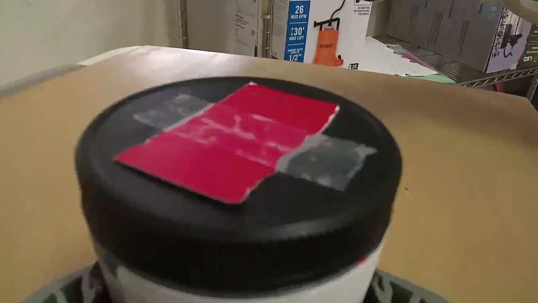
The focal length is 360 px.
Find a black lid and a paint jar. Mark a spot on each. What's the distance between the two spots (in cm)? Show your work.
Black lid: pixel (297, 230), depth ~ 5.7 cm
Paint jar: pixel (238, 197), depth ~ 6.0 cm
Difference across the image ~ 1.1 cm
Depth difference = 6.0 - 5.7 = 0.3 cm
Straight-line distance = sqrt(difference across the image**2 + depth difference**2) = sqrt(1.1**2 + 0.3**2) = 1.1 cm
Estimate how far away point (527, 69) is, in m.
1.107
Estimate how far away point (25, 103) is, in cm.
29.1
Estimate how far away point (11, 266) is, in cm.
14.5
